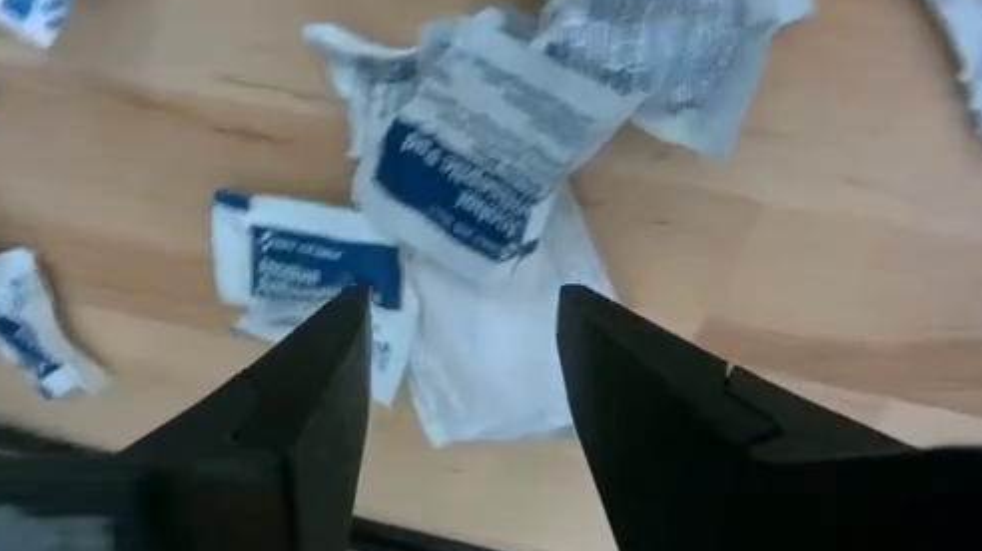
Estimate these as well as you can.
**Question:** Give me the side offset to the white packet at (x=298, y=250), measured from the fingertips.
A) 38 mm right
B) 38 mm left
**Answer:** B

**Question:** How far is the white packet at (x=298, y=250) beyond where the jaws currently end, along the gripper axis?
A) 83 mm
B) 40 mm
**Answer:** B

